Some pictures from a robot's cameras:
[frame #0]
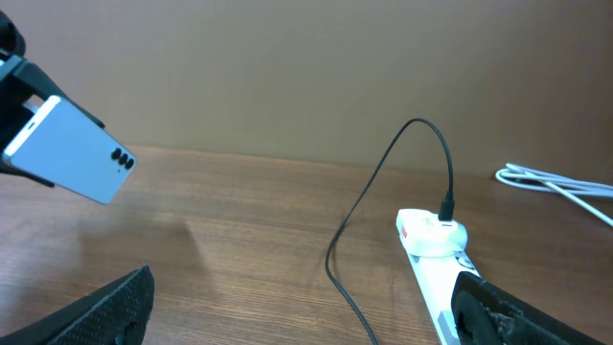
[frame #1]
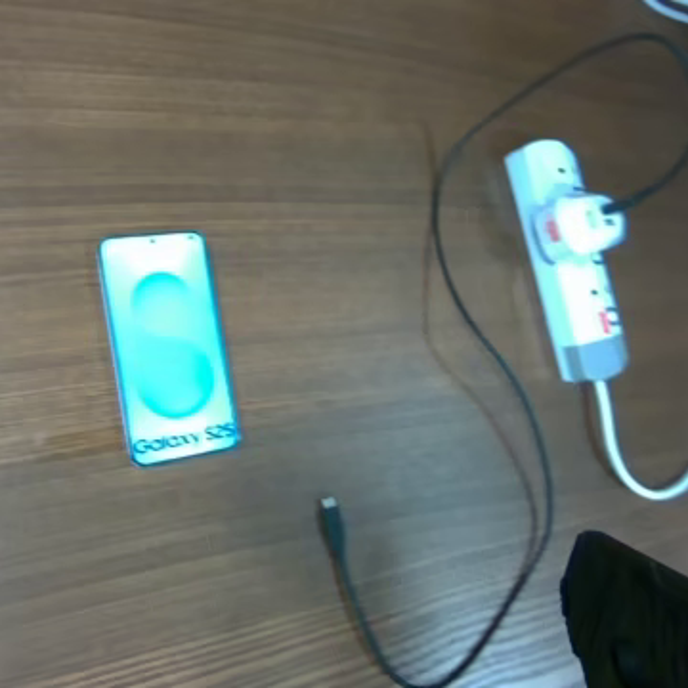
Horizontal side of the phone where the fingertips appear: right
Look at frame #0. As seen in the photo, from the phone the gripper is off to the right.
